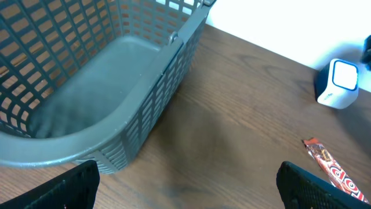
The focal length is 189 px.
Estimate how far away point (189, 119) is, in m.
0.470
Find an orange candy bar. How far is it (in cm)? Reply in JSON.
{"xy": [333, 168], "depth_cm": 43.8}
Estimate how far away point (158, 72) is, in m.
0.185
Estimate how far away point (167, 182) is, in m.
0.387
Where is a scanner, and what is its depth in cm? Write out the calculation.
Position in the image: (339, 84)
Edge pixels: (336, 58), (336, 108)
Size in pixels = 108 − 58 = 50 px
Physical size ≈ 14.3 cm
Distance from the camera = focal length × physical size / size in pixels = 189 × 14.3 / 50 = 54.1 cm
